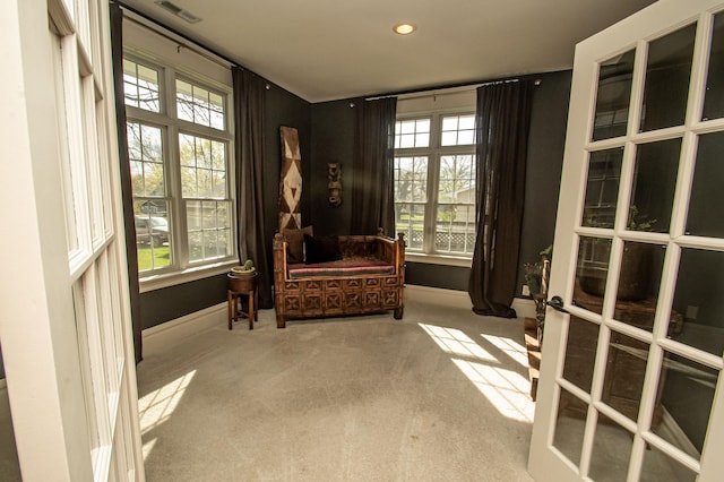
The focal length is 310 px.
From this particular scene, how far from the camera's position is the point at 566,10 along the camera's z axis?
2.27 metres

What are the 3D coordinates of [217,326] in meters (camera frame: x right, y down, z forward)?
(-1.50, 0.89, 3.20)

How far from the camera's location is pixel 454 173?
3.95 metres

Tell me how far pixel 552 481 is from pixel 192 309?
9.93 ft

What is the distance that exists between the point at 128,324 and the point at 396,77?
3500mm

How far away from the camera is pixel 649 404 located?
1.05m

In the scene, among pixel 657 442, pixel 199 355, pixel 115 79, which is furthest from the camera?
pixel 199 355

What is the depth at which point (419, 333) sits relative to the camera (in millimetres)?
3168

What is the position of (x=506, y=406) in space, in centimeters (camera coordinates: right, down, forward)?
(96, 110, 204)

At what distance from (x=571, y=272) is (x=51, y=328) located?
159 centimetres

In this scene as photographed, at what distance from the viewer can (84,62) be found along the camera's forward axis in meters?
0.78

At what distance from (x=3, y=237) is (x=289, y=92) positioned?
4.21 meters

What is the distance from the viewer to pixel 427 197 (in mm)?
4105

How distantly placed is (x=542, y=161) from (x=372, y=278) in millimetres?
2300

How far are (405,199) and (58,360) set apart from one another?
13.2 ft

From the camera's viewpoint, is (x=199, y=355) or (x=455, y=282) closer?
(x=199, y=355)

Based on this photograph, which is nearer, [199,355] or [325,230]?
[199,355]

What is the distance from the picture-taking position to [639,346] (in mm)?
1114

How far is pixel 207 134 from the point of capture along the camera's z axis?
3.10 meters

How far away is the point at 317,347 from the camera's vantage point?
280 centimetres

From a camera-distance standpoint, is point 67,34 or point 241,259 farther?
point 241,259

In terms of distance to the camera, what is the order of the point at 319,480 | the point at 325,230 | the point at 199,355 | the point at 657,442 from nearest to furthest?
1. the point at 657,442
2. the point at 319,480
3. the point at 199,355
4. the point at 325,230

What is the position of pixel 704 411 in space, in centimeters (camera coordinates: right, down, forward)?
(113, 56, 102)
